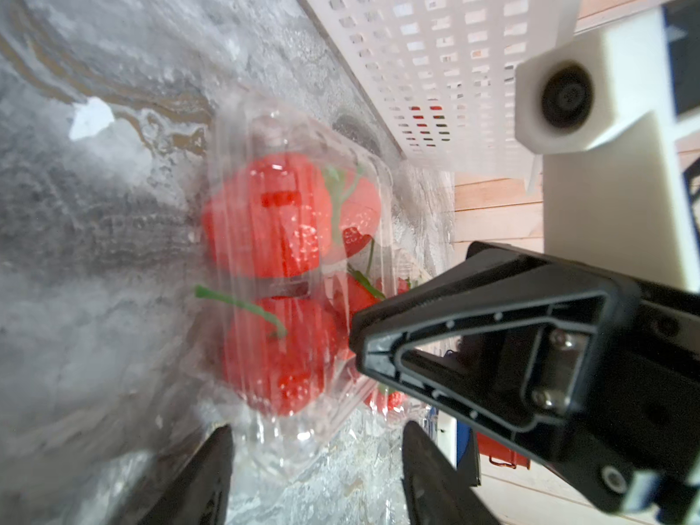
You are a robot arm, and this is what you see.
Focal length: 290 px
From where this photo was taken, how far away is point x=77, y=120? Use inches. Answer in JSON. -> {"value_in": 2.5}
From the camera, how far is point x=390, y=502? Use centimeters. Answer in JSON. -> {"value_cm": 25.4}
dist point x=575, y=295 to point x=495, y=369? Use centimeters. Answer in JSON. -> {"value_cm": 3.9}
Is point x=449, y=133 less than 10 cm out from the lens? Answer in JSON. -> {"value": false}
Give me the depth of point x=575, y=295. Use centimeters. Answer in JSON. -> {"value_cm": 9.9}
